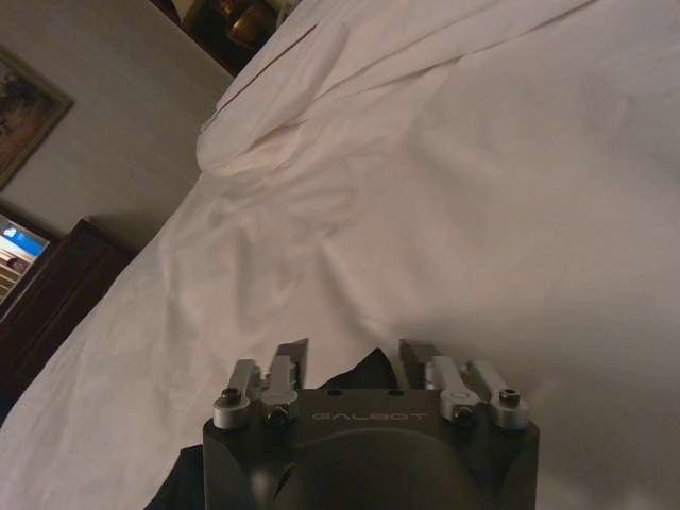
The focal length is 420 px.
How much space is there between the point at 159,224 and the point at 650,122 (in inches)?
131.95

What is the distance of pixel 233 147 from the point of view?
39.88 inches

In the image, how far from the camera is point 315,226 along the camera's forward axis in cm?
40.4

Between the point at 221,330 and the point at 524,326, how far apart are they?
30.8 centimetres

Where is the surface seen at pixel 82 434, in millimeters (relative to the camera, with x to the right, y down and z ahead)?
(-323, 225, 528)

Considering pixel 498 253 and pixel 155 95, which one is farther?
pixel 155 95

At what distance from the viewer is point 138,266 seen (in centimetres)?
110.5

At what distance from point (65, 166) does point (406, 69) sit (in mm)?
3189

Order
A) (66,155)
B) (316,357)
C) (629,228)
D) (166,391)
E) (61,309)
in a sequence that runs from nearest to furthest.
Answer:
(629,228)
(316,357)
(166,391)
(61,309)
(66,155)

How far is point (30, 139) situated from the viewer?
109.22 inches

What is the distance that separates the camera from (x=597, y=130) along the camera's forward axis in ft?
0.63

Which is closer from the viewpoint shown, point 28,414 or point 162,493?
point 162,493

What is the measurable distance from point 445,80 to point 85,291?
111.15 inches

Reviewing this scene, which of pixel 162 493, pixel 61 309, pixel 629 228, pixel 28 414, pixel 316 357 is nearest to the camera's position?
pixel 629 228

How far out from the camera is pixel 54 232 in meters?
2.90

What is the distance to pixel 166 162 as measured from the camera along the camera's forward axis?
3.17m

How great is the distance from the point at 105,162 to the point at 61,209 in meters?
0.45

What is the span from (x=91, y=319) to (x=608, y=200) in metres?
1.26

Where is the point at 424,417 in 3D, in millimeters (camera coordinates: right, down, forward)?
(27, 47, 124)

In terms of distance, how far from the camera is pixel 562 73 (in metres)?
0.23

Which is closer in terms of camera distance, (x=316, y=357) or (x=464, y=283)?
(x=464, y=283)

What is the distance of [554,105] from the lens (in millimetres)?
224

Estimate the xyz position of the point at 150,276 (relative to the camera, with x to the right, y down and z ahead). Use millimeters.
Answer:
(-386, 38, 867)
